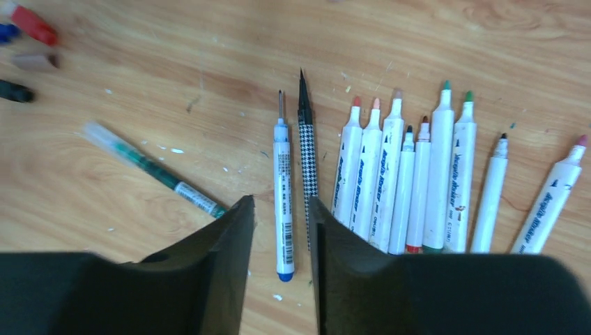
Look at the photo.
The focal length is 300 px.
Taking depth into account, the spot at <239, 74> and the spot at <322, 33> are 6.3 centimeters apart.
Seen from the camera, the spot at <395, 292> lies at a depth of 3.9 centimeters.
The distance of the spot at <354, 100> from the spot at <136, 199> is about 17.1 centimeters.
The direct distance between the spot at <70, 71> and the spot at <408, 236> works out to 27.1 centimeters.
From where the picture was taken, the spot at <322, 33> is about 20.3 centimeters away.
